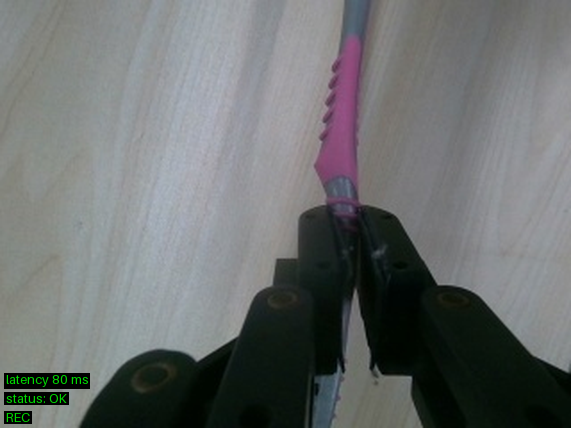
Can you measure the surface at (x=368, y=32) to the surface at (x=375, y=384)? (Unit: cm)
13.9
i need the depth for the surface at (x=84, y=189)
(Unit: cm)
14.7
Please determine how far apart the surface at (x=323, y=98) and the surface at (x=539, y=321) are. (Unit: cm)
12.9
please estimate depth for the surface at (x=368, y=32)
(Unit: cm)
14.6
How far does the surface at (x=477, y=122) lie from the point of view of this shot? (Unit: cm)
14.9
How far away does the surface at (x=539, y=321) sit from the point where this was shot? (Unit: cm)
15.6
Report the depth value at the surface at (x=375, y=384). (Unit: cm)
15.6
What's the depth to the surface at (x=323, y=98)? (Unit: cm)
14.7
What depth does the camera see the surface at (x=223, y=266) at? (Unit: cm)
15.1
